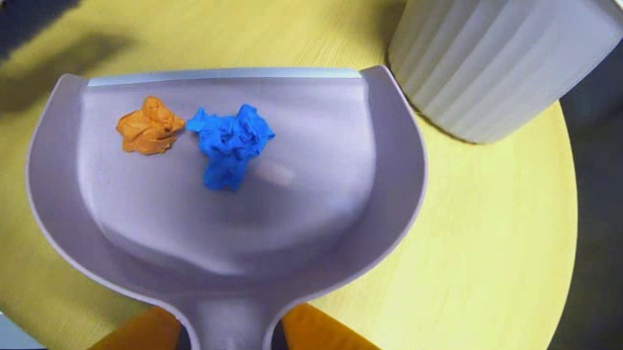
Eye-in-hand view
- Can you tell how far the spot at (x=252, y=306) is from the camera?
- 118 millimeters.
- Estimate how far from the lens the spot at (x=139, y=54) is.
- 254 millimeters.
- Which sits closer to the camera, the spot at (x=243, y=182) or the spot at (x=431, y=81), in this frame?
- The spot at (x=243, y=182).
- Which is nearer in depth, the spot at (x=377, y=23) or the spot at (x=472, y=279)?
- The spot at (x=472, y=279).
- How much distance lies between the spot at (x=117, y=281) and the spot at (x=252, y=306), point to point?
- 59 millimeters.
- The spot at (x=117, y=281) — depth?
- 110 millimeters.
